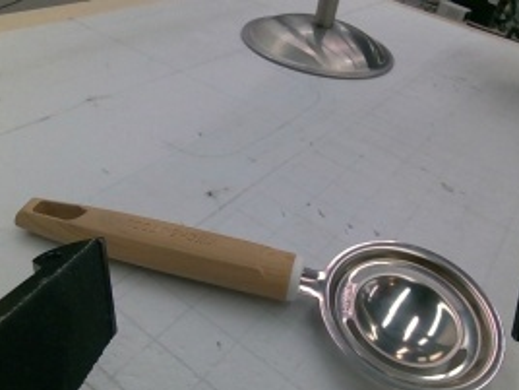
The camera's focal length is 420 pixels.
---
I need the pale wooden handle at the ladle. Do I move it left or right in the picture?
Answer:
right
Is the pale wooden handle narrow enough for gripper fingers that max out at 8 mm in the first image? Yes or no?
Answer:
no
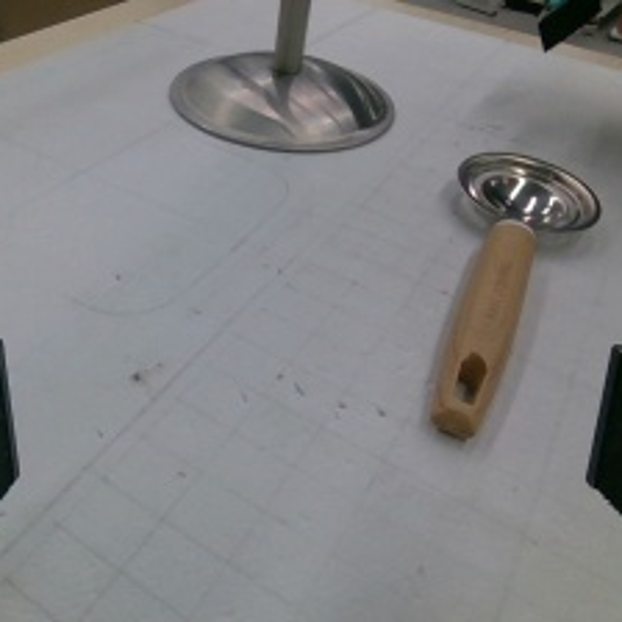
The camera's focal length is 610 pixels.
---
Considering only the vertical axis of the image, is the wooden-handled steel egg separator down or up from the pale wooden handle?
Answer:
up
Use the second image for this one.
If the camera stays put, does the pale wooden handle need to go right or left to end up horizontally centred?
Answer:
left
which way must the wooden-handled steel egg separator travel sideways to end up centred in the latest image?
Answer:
left
